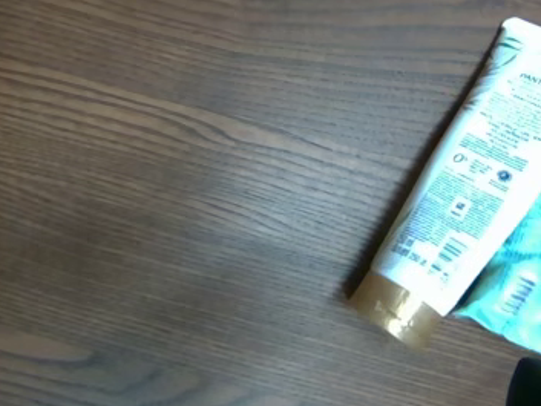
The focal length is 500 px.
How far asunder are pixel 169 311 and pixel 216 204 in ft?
0.240

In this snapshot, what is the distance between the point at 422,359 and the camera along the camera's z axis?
0.322m

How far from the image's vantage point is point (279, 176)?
1.032 feet

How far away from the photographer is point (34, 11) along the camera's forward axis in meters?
0.300

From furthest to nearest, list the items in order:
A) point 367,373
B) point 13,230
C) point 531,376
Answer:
point 367,373 → point 13,230 → point 531,376

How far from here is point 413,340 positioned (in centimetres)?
27.7

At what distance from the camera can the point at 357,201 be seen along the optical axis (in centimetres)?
32.0

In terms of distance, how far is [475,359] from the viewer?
1.068ft

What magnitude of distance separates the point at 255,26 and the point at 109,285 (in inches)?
7.32

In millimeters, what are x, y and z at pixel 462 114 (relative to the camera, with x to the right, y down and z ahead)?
(116, -54, 312)

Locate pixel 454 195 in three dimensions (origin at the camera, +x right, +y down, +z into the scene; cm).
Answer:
(10.4, -0.4, 29.2)

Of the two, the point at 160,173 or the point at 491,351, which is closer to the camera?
the point at 160,173

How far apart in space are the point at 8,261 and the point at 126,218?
0.077m

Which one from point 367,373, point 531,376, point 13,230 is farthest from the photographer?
point 367,373

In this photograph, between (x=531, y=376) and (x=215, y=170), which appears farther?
(x=215, y=170)

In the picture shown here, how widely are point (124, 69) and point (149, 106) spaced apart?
0.091ft

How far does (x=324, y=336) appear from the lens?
1.035ft

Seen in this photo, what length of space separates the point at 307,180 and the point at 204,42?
0.108m

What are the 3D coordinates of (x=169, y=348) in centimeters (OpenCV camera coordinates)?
(-6.3, 9.1, 30.5)

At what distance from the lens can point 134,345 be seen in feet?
0.994

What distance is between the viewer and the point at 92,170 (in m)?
0.302

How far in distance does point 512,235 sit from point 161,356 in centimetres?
22.2
